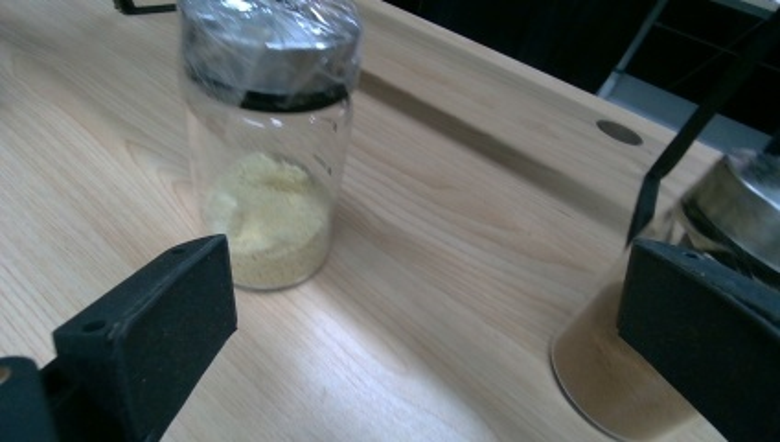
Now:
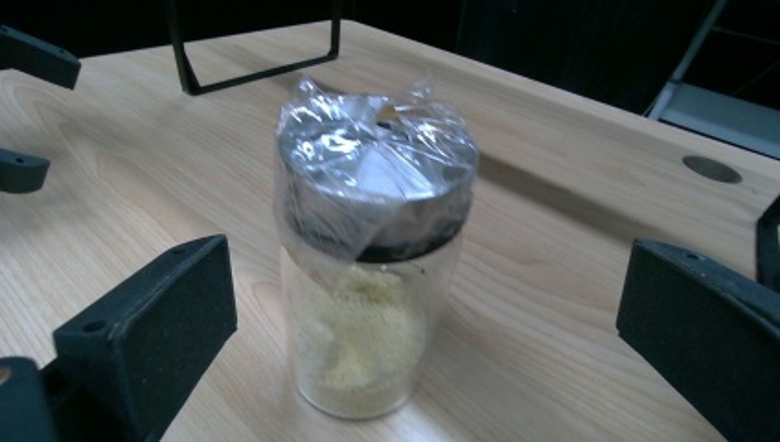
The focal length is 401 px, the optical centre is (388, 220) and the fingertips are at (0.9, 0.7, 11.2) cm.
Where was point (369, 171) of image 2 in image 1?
[257, 22]
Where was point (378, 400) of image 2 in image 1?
[277, 269]
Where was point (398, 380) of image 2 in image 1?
[295, 249]
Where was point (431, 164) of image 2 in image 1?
[314, 28]
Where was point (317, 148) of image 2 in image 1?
[214, 3]
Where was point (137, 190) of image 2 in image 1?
[55, 91]
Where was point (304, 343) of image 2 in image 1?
[208, 207]
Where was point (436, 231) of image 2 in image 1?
[317, 88]
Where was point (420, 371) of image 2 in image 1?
[323, 257]
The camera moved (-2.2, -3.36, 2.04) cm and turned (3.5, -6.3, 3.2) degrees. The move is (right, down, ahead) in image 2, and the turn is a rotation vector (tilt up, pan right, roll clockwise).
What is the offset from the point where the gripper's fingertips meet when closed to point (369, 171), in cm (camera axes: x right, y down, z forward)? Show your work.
Same point in image 1: (257, 22)
Lens distortion: small
Corrected for the turn = (257, 22) rotated by (-3.5, 6.3, -3.2) degrees = (298, 63)
Shift in y = 63 - 171 = -108 px
Pixels from centre = 63 - 220 = -157 px
Depth = (focal length × move down - pixels from centre × move ahead) / shift = (401 × (-3.36) - (-157) × 2.04) / (-108) = (-1347.36 - (-320.28)) / (-108) = -1027.08 / (-108) = 9.5 cm
Right of the camera = (x - centre x) × depth / focal length = (369 - 388) × 9.5 / 401 = -0.5 cm
Down from the camera = (y - centre y) × depth / focal length = (171 - 220) × 9.5 / 401 = -1.2 cm
From the fingertips = (right, down, depth) - fingertips = (-0.5, -1.2, 9.5) - (0.9, 0.7, 11.2) = (-1.4, -1.9, -1.7) cm
Between the fingers? no
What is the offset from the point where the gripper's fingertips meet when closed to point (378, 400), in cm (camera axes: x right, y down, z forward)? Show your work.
Same point in image 1: (277, 269)
Lens distortion: small
Corrected for the turn = (277, 269) rotated by (-3.5, 6.3, -3.2) degrees = (326, 297)
Shift in y = 297 - 400 = -103 px
Pixels from centre = 297 - 220 = 77 px
Depth = (focal length × move down - pixels from centre × move ahead) / shift = (401 × (-3.36) - 77 × 2.04) / (-103) = (-1347.36 - 157.08) / (-103) = -1504.44 / (-103) = 14.6 cm
Right of the camera = (x - centre x) × depth / focal length = (378 - 388) × 14.6 / 401 = -0.4 cm
Down from the camera = (y - centre y) × depth / focal length = (400 - 220) × 14.6 / 401 = 6.6 cm
From the fingertips = (right, down, depth) - fingertips = (-0.4, 6.6, 14.6) - (0.9, 0.7, 11.2) = (-1.3, 5.9, 3.4) cm
Between the fingers? no
